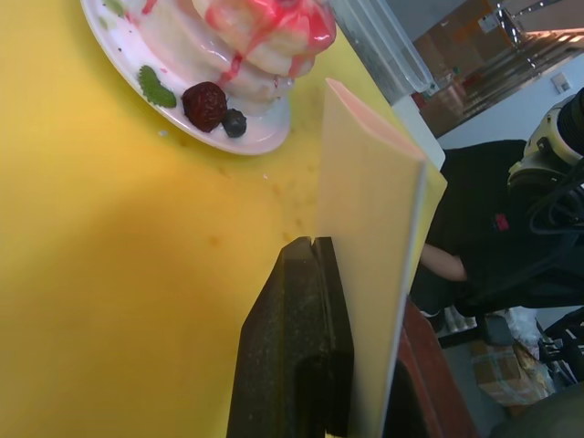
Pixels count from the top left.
Given pixel (176, 31) and pixel (388, 129), the farther one from the lens is pixel (176, 31).
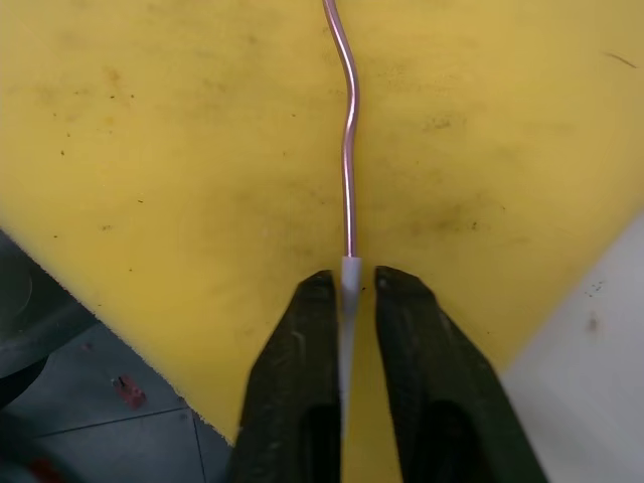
Given pixel (443, 338) and pixel (143, 297), the farther one from the lens is pixel (143, 297).
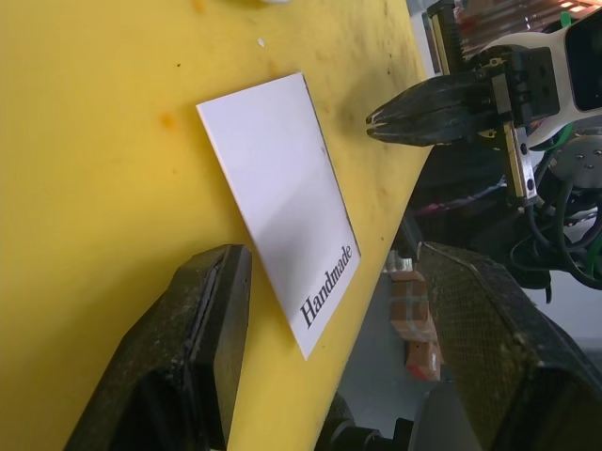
Given pixel (296, 119) and pixel (30, 261), the farther one from the lens is pixel (296, 119).
